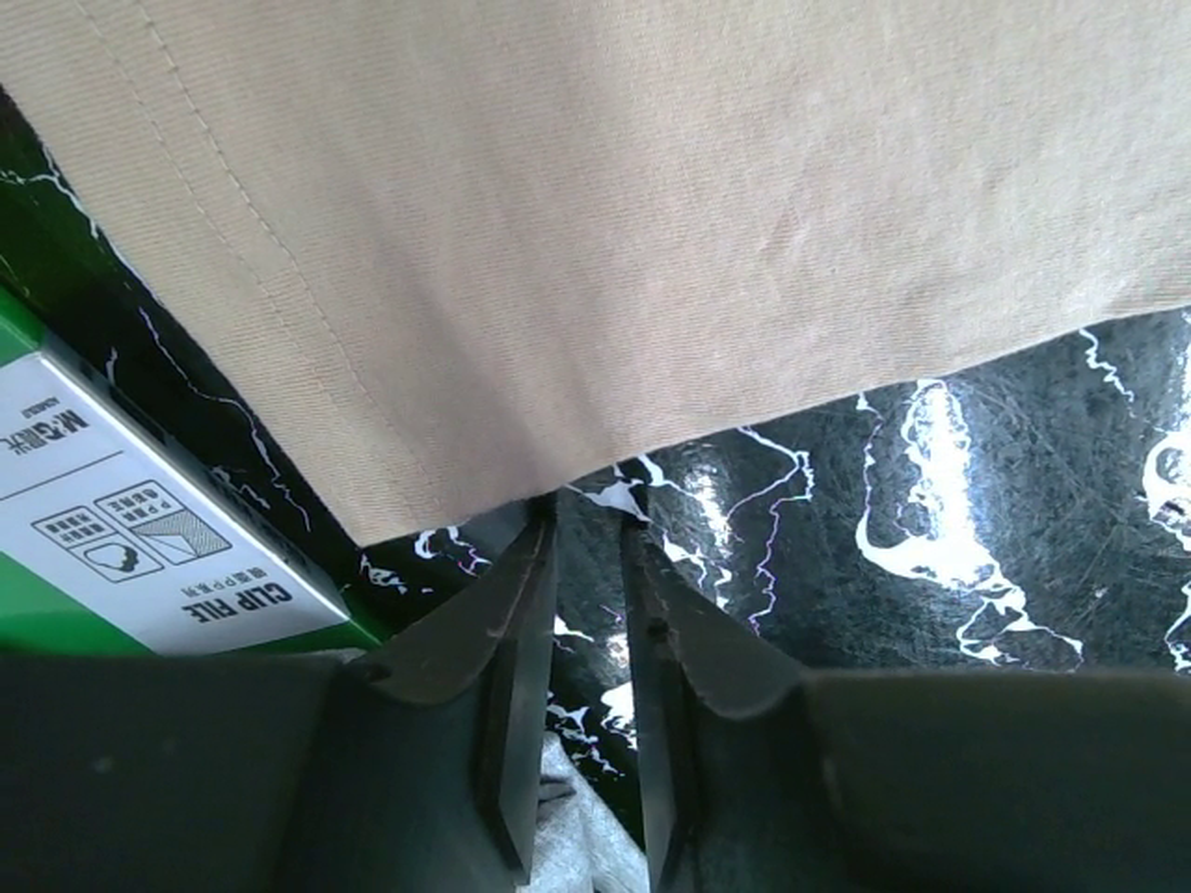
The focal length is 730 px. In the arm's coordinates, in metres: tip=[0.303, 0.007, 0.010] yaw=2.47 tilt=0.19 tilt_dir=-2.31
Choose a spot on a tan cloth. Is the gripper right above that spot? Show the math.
Tan cloth: pixel (497, 250)
Going straight down, the gripper lands at: (588, 538)
Gap right in the image ~ -0.014 m
Gap up in the image ~ 0.064 m
Image right, in the arm's axes = (cos(yaw), sin(yaw)) = (cos(2.47), sin(2.47)) = (-0.783, 0.622)
Image up, in the arm's axes = (-sin(yaw), cos(yaw)) = (-0.622, -0.783)
Move = gap right * image right + gap up * image up = -0.014 * (-0.783, 0.622) + 0.064 * (-0.622, -0.783) = (-0.029, -0.059) m
Goal = tip + move = (0.303, 0.007) + (-0.029, -0.059) = (0.274, -0.052) m
Length of the move = sqrt((-0.029)**2 + (-0.059)**2) = 0.066 m
Lined up (within 0.02 m)? 0.066 >= 0.02, so no
